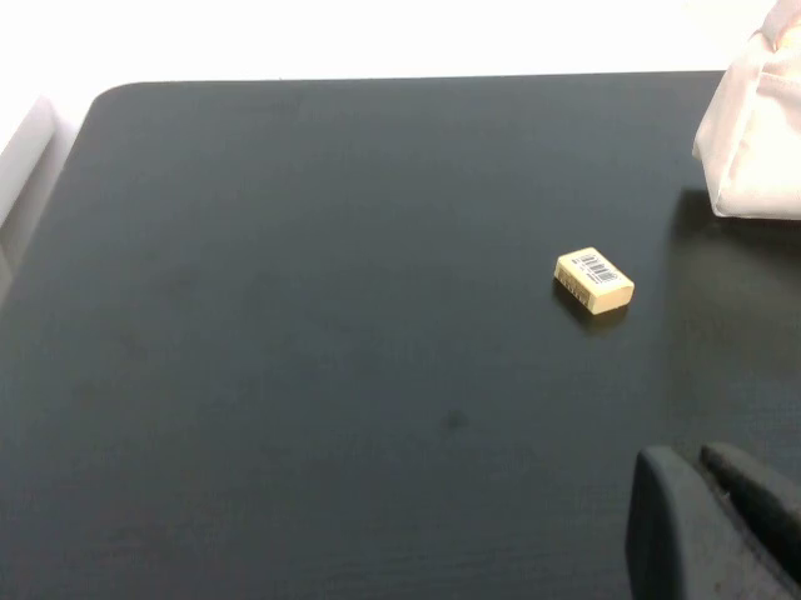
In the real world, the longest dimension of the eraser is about 0.04 m.
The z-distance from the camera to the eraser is 0.37 m.
